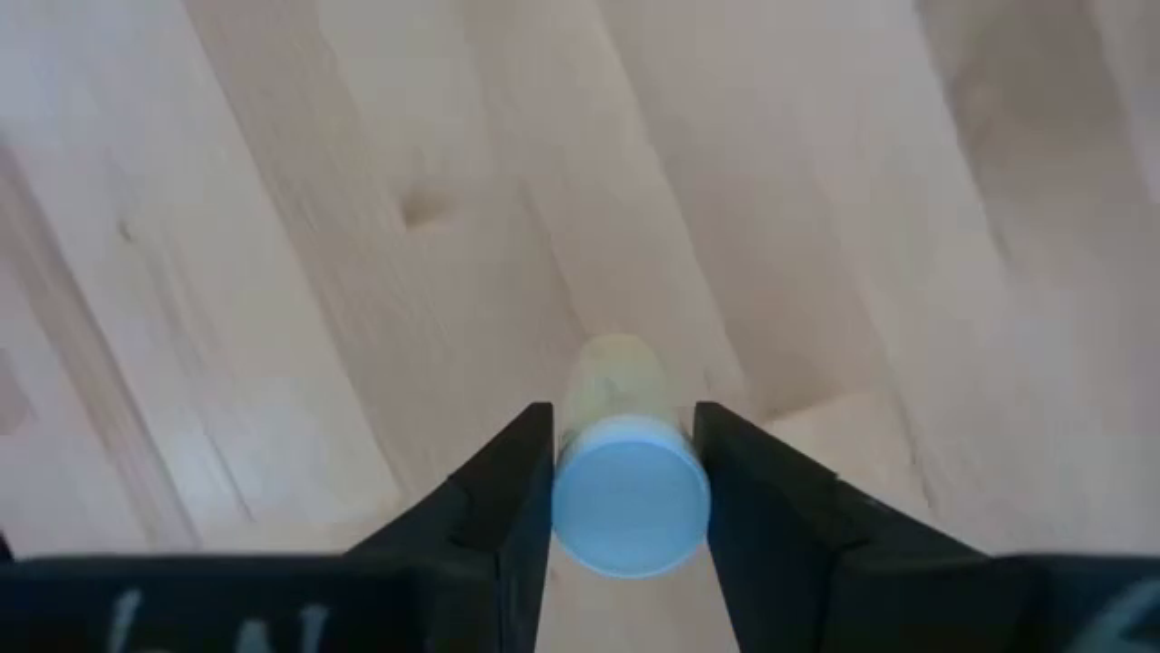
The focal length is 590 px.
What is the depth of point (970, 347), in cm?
19.7
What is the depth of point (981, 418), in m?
0.199
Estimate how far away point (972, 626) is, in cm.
4.4
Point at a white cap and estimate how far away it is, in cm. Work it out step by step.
Location: (629, 492)
Opposite edges: (631, 416), (631, 577)
Size in pixels = 577 − 416 = 161 px
Real size ≈ 2.6 cm
Distance = focal length × real size ÷ size in pixels = 590 × 2.6 ÷ 161 = 9.5 cm
